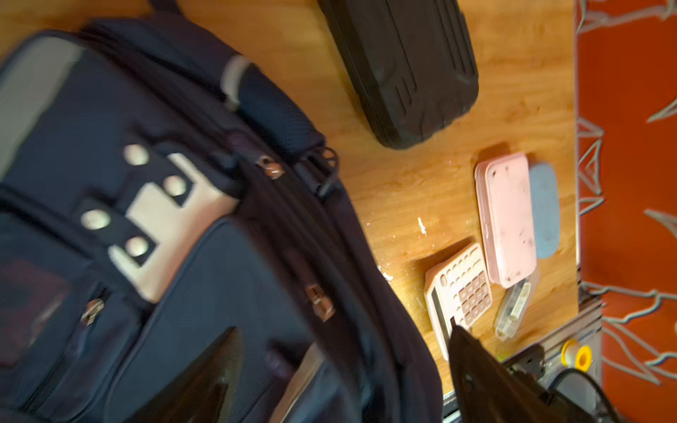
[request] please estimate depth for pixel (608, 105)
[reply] That's 18.8 in.
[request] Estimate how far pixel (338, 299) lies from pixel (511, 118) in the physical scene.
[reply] It comes to 17.4 in.
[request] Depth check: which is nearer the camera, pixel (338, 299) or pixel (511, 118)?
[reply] Pixel (338, 299) sits closer.
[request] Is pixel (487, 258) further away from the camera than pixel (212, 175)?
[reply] Yes
